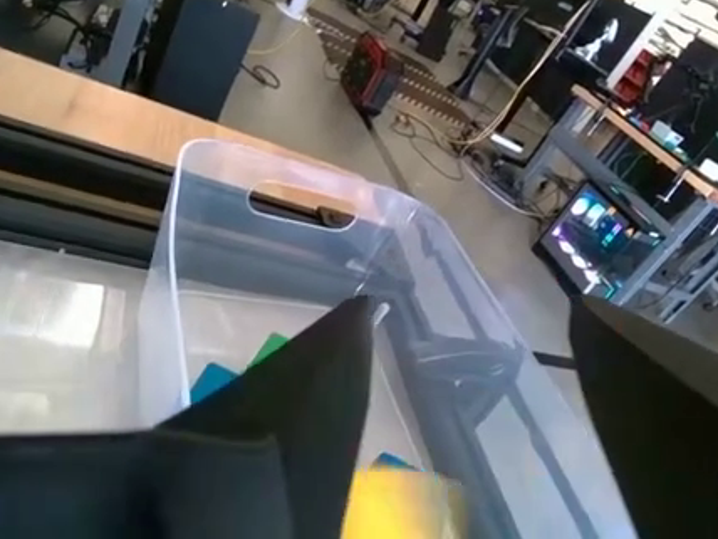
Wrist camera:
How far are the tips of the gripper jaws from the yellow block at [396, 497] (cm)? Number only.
12.4
